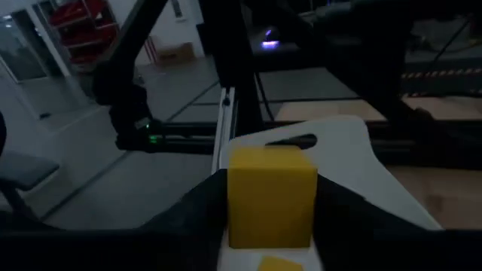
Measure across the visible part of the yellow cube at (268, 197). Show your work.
Real size ≈ 2.9 cm
Edges: (228, 197), (314, 197)
Apparent size = 314 − 228 = 86 px
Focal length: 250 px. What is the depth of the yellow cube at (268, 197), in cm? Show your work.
Distance from the camera = focal length × real size ÷ apparent size = 250 × 2.9 ÷ 86 = 8.4 cm
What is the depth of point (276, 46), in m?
0.648
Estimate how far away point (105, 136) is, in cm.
233.4
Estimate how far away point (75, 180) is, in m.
1.671
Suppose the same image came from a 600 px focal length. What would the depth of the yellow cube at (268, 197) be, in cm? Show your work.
Distance from the camera = focal length × real size ÷ apparent size = 600 × 2.9 ÷ 86 = 20.2 cm
